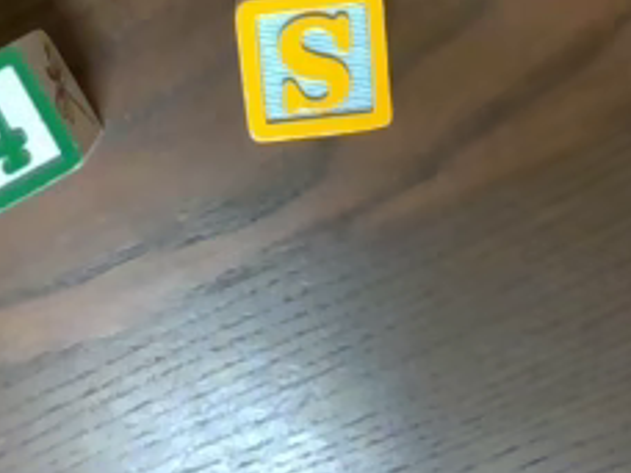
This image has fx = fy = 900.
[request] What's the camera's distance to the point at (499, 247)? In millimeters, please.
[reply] 236 millimeters
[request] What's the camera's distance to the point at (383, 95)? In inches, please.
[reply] 7.5 inches
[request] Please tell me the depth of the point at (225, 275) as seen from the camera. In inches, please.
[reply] 9.1 inches
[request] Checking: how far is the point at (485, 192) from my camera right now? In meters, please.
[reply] 0.231 meters
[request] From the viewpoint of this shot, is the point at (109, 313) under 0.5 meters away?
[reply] yes
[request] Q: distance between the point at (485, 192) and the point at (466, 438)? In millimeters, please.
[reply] 69 millimeters
